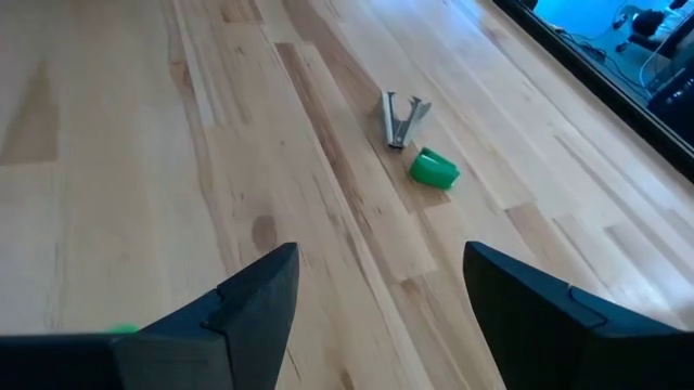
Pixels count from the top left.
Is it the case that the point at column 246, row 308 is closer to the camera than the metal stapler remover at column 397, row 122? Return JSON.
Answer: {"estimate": true}
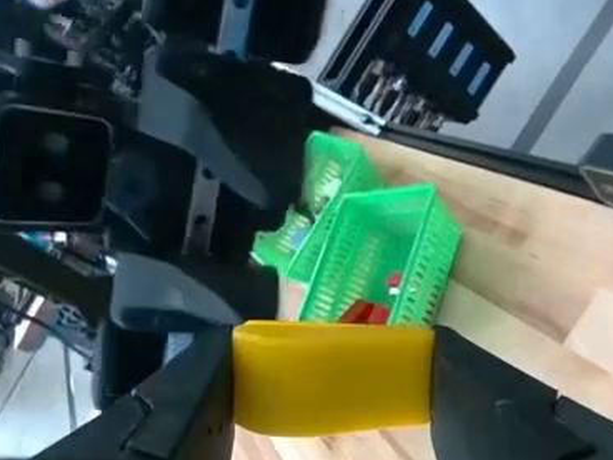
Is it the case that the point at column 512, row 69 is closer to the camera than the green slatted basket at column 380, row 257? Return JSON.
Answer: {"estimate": false}
